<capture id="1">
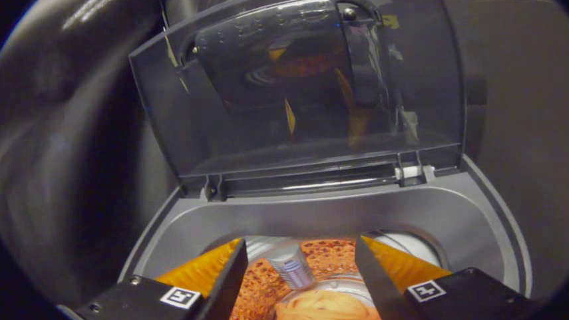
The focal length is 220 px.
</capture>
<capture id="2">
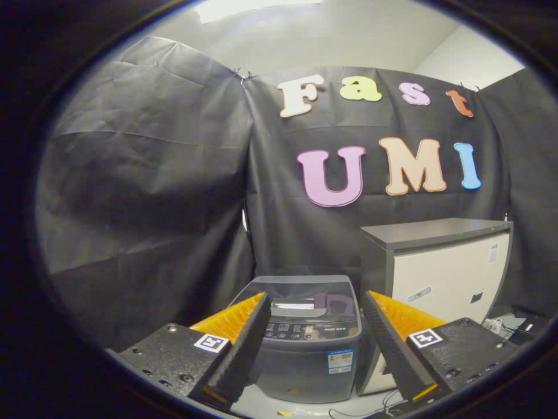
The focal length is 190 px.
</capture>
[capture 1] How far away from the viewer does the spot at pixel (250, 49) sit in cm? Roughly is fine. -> 18
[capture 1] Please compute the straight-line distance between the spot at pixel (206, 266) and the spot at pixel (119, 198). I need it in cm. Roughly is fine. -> 29
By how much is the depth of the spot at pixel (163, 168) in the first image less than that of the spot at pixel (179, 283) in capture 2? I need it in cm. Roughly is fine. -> 11
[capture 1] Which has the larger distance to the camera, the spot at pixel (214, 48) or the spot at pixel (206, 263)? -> spot at pixel (214, 48)
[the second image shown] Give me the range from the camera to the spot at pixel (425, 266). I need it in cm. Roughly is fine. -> 24
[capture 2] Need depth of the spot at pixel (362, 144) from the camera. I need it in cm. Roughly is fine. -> 72
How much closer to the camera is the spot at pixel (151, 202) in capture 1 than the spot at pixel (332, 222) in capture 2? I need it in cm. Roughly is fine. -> 45
